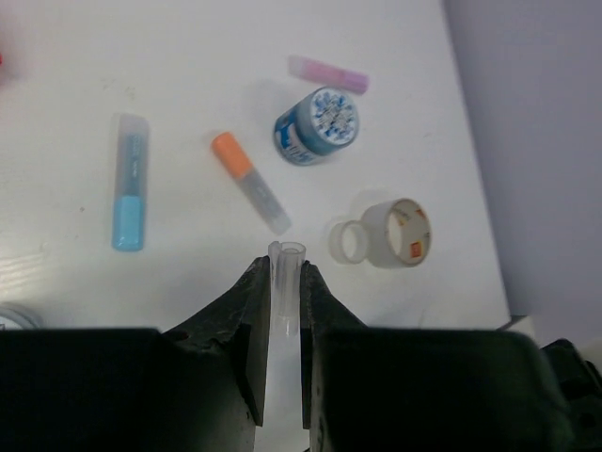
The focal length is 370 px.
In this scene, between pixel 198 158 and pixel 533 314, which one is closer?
pixel 198 158

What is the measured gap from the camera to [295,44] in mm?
445

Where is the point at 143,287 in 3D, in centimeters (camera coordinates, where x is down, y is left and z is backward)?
(5.0, 13.6, -31.7)

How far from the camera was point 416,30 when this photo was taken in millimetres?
586

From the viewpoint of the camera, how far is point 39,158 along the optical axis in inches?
11.27

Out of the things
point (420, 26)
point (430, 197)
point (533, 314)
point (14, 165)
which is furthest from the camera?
point (533, 314)

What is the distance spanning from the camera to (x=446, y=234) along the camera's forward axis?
560mm

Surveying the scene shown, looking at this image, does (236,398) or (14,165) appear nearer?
(236,398)

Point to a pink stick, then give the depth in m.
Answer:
(327, 73), 0.455 m

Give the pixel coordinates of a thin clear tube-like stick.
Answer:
(286, 282)

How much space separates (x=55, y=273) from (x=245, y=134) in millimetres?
216

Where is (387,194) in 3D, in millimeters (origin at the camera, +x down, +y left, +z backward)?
(-47, -116, -500)

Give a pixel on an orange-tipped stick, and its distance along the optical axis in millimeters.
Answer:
(249, 179), 370 millimeters

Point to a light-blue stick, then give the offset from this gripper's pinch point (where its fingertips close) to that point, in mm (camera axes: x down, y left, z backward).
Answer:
(127, 193), offset (-47, 139, -158)

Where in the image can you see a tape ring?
[390, 233]

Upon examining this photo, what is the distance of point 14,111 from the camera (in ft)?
0.924

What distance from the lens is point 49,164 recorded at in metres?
0.290

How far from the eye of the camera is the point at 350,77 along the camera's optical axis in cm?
46.9

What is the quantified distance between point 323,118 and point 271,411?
295mm

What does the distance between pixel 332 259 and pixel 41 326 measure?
283 millimetres

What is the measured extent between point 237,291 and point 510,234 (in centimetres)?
67.2

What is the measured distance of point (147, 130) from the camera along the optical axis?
0.333m
